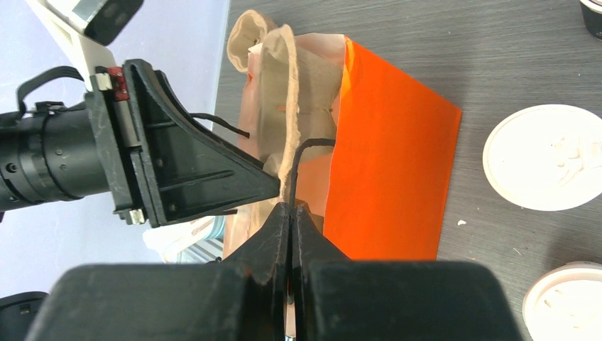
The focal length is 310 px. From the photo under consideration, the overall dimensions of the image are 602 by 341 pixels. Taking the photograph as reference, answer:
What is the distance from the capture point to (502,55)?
1.218 feet

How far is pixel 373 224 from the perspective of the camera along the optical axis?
0.277 metres

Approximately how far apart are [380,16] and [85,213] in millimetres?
704

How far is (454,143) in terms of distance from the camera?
0.399 metres

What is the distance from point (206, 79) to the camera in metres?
0.800

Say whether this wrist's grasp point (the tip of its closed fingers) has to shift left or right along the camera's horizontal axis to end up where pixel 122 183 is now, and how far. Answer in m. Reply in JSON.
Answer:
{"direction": "left", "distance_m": 0.099}

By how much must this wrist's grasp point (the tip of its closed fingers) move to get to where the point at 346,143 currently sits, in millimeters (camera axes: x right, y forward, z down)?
(41, 84, -41)

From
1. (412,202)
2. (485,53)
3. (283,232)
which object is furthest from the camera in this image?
(485,53)

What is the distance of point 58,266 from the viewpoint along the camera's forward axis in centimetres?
64.8

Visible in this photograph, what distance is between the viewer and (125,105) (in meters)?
0.179

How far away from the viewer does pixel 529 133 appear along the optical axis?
0.848 feet

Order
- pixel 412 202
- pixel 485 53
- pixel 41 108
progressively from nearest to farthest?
1. pixel 41 108
2. pixel 412 202
3. pixel 485 53

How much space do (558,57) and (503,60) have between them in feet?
0.168

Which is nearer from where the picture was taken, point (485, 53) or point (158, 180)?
point (158, 180)

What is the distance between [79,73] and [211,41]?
0.684 meters

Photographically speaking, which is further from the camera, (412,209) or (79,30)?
(412,209)

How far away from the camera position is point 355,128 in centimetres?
23.8

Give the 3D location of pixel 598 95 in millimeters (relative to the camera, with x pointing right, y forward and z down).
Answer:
(311, 315, -82)

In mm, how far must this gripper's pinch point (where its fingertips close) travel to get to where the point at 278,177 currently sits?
65

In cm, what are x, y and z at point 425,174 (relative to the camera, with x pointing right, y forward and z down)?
(14.5, 34.7, 0.0)

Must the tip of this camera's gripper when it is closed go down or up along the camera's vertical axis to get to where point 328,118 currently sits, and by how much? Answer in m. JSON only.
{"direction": "up", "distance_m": 0.059}

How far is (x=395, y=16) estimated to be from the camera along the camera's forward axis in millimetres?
463

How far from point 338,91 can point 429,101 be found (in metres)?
0.150

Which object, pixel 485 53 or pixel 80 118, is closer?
pixel 80 118

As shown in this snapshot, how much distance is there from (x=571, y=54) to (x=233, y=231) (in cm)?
40.3

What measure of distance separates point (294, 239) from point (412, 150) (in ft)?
0.813

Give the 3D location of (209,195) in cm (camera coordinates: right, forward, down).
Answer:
(-5.8, 20.4, 1.4)
